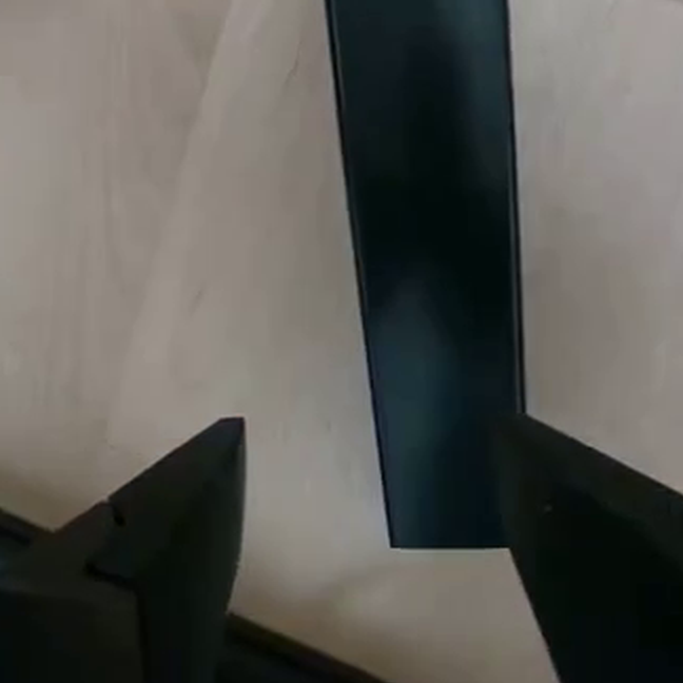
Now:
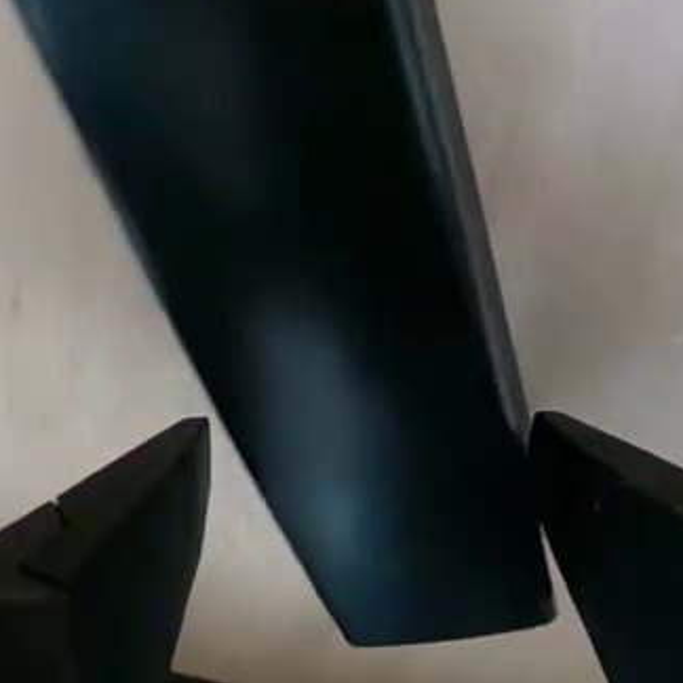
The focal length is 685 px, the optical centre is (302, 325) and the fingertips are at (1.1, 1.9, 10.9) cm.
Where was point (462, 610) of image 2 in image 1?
[468, 526]
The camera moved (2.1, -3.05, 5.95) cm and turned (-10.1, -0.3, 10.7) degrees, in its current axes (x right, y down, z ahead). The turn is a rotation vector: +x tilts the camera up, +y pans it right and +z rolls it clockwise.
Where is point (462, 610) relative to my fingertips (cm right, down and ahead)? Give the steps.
Match in image 1: (468, 526)
Lens distortion: small
With the camera's turn undone = (468, 526) rotated by (10.1, 0.3, -10.7) degrees = (489, 368)
Disparity in y = 368 − 610 = -242 px
Pixels from centre = 368 − 325 = 43 px
Depth = (focal length × move down − pixels from centre × move ahead) ÷ disparity = (685 × (-3.05) − 43 × 5.95) ÷ (-242) = (-2089.25 − 255.85) ÷ (-242) = -2345.1 ÷ (-242) = 9.7 cm
Right of the camera = (x − centre x) × depth ÷ focal length = (462 − 302) × 9.7 ÷ 685 = 2.3 cm
Down from the camera = (y − centre y) × depth ÷ focal length = (610 − 325) × 9.7 ÷ 685 = 4.0 cm
From the fingertips = (right, down, depth) − fingertips = (2.3, 4.0, 9.7) − (1.1, 1.9, 10.9) = (1.2, 2.1, -1.2) cm
Is that point where the fingertips would close? maybe
